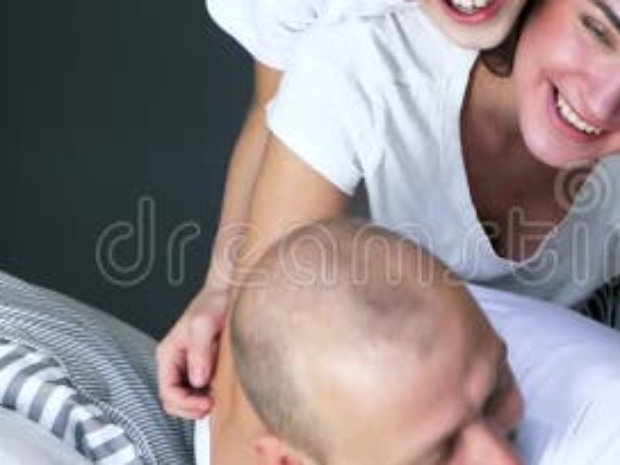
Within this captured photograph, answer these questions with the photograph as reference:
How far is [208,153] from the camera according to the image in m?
3.83

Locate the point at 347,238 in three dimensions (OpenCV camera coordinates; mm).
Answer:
(31, 5, 1467)

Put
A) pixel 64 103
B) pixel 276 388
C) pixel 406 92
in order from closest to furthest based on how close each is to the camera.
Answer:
pixel 276 388
pixel 406 92
pixel 64 103

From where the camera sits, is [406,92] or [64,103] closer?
[406,92]

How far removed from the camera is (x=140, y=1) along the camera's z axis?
3811mm

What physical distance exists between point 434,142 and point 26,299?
0.51 metres

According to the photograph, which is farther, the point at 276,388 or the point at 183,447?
the point at 183,447

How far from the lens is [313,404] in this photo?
1433 mm

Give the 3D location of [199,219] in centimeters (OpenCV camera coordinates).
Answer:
(-24, -3, 388)

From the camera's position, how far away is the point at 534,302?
5.48 feet

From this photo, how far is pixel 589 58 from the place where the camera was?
158 cm

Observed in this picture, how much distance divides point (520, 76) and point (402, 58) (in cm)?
13

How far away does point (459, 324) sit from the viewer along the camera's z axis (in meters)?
1.41

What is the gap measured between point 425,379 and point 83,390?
0.49 meters

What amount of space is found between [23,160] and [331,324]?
100.0 inches

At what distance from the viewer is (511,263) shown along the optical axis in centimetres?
178

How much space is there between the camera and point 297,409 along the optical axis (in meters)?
1.45

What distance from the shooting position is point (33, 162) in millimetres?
3863

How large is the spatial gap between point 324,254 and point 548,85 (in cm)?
30

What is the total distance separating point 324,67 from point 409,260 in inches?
13.6

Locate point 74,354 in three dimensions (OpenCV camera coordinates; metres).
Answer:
(-0.24, 0.12, 1.83)

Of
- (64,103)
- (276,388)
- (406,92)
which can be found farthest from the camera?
(64,103)
